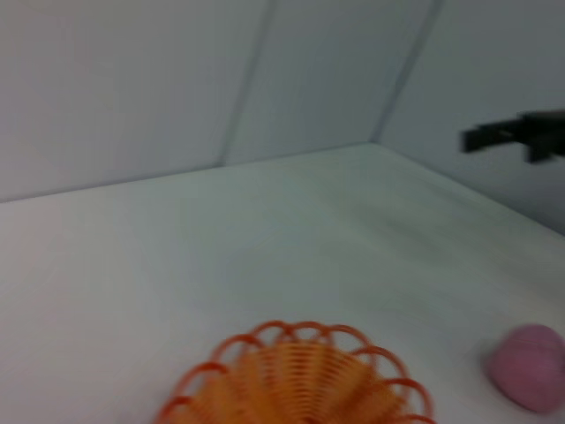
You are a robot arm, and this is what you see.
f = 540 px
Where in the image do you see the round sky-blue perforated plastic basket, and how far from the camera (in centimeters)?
not in frame
How much distance separates the camera from pixel (509, 100), in centimeters?
78.3
Point to the basket, then give the depth in centimeters.
(296, 381), 32.3 centimeters
Which is more close to camera, pixel (207, 145) or pixel (446, 355)?
pixel (446, 355)
